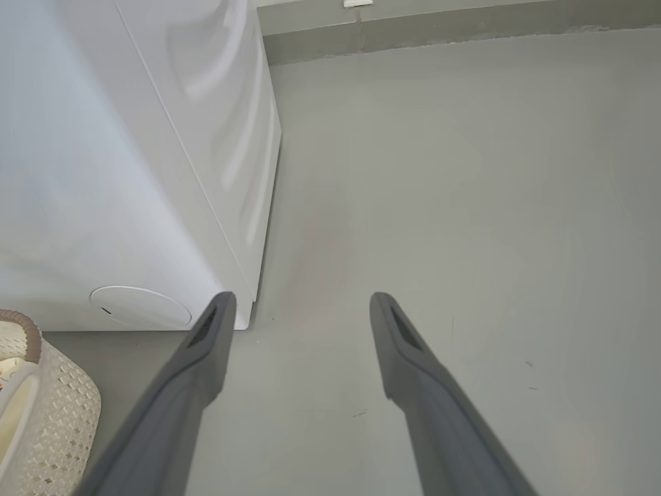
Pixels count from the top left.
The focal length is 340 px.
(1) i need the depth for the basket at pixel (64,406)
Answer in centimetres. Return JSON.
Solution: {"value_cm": 29.8}
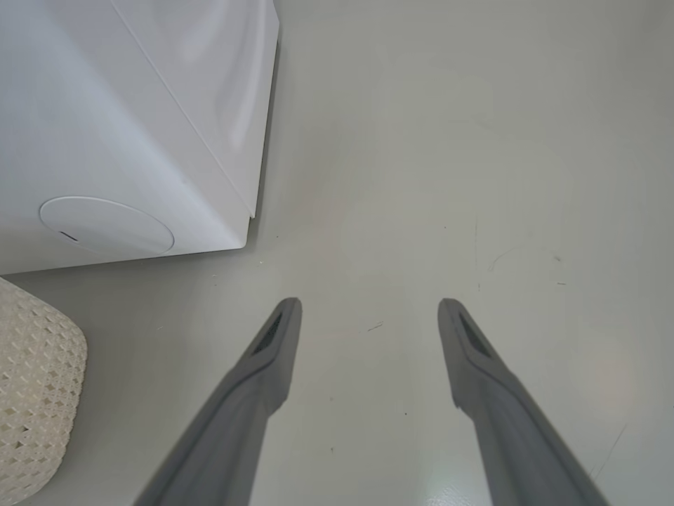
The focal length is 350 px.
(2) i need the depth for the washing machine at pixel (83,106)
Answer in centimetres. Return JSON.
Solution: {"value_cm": 19.4}
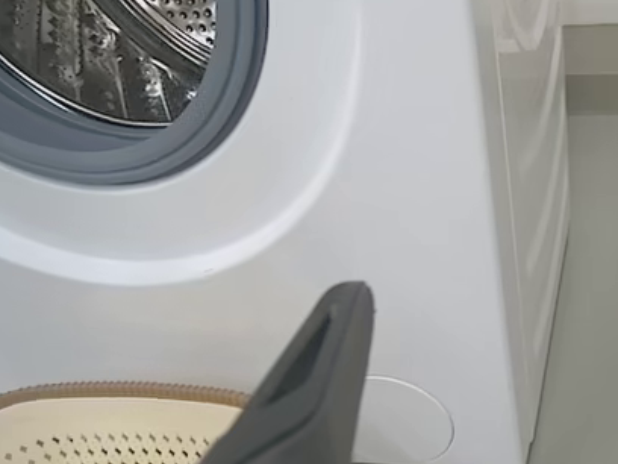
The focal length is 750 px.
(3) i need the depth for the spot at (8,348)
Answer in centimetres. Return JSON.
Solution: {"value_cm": 70.8}
